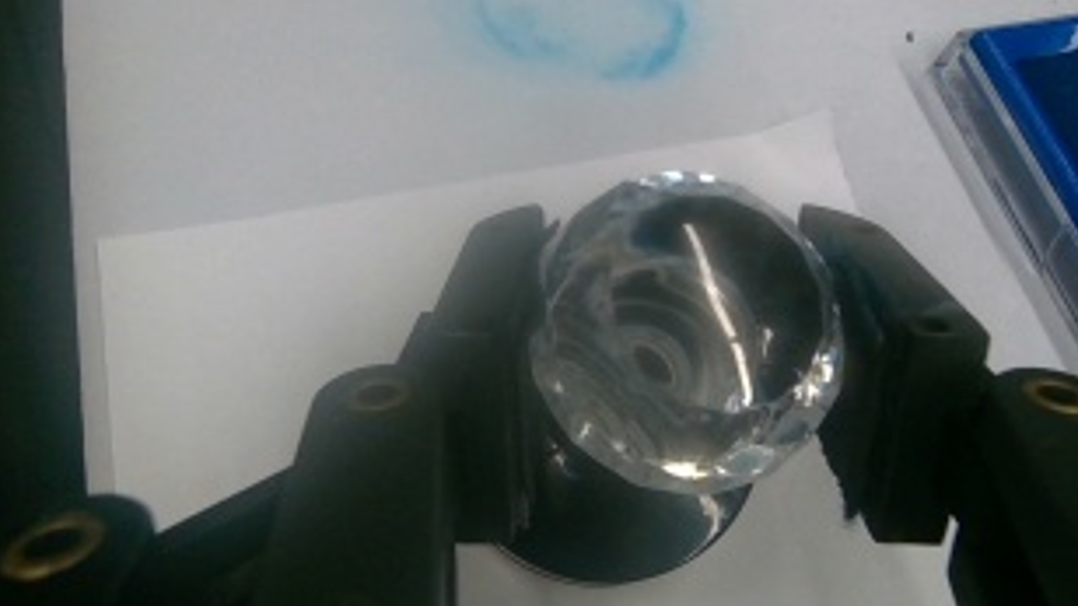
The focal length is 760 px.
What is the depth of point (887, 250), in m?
0.09
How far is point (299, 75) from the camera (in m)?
0.15
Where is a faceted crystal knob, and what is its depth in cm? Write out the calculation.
Pixel: (687, 331)
Edge pixels: (666, 486), (711, 182)
Span in pixels = sqrt((711 - 666)**2 + (486 - 182)**2) = 307 px
True span ~ 3.6 cm
Distance = focal length * true span / span in pixels = 760 * 3.6 / 307 = 8.9 cm
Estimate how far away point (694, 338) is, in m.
0.09
